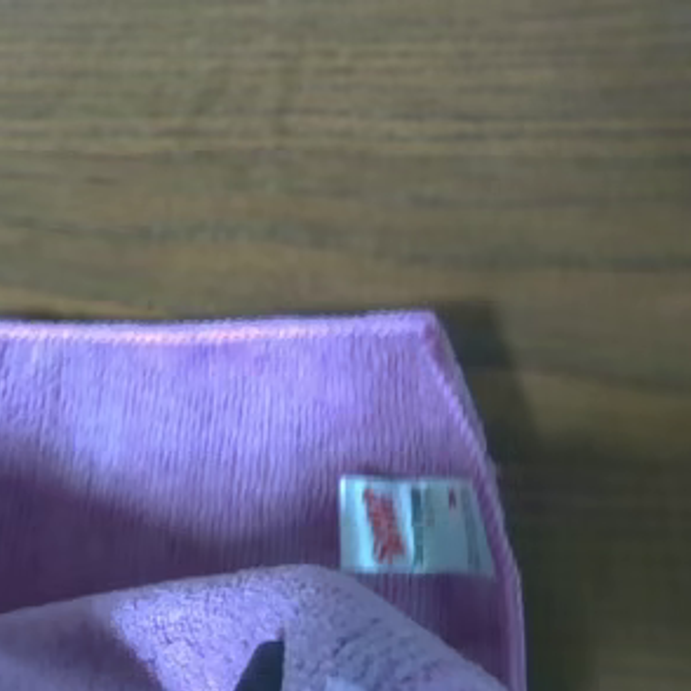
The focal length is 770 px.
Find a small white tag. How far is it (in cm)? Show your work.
Pixel: (410, 518)
Edge pixels: (341, 524), (482, 527)
Size in the image = √((482 - 341)² + (527 - 524)²) = 141 px
Actual size ≈ 3.1 cm
Distance from the camera = focal length · actual size / size in the image = 770 · 3.1 / 141 = 16.9 cm
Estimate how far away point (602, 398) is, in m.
0.17
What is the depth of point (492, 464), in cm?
17.4
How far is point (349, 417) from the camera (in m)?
0.18
